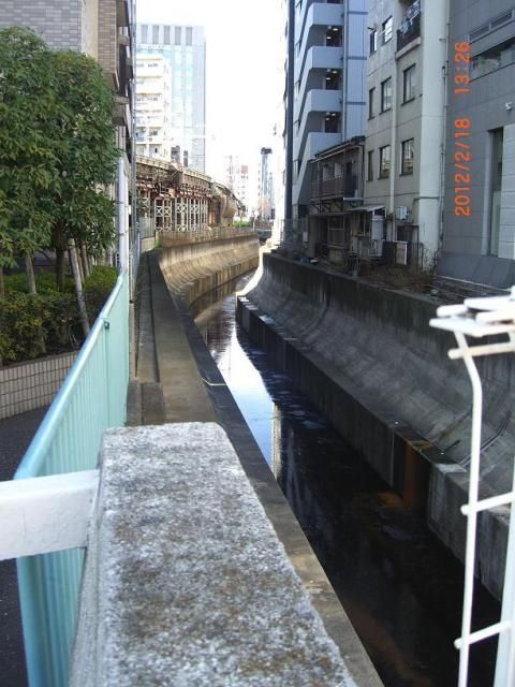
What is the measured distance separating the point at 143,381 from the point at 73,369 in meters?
7.01

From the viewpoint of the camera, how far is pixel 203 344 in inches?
637

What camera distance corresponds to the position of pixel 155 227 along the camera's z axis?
2077 inches

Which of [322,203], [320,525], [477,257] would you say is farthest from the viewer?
[322,203]

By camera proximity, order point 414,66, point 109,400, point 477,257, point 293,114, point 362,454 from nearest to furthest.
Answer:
point 109,400 < point 362,454 < point 477,257 < point 414,66 < point 293,114

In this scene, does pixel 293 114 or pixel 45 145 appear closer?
pixel 45 145

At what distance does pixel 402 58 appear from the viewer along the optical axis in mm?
24969

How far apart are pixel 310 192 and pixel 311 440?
2968 centimetres

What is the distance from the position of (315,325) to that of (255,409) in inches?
225

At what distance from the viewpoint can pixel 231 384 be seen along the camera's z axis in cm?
2223

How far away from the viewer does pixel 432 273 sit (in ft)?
72.1

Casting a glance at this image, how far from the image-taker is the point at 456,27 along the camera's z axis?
2181cm

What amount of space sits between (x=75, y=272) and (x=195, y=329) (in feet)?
26.4

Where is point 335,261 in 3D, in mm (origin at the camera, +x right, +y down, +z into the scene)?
(3645, -3846, 33656)

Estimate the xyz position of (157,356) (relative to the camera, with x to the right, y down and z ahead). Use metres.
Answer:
(-1.63, 0.22, 11.64)

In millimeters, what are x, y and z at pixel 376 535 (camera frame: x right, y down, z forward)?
(1847, 2983, 11188)

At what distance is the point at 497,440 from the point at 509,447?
42 cm

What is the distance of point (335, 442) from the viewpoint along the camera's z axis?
1630 cm

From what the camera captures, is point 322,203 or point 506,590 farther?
point 322,203

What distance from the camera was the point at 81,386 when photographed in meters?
3.01

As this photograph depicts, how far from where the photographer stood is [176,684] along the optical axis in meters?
1.25

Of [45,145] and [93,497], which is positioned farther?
[45,145]

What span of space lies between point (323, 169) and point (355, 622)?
3426 centimetres
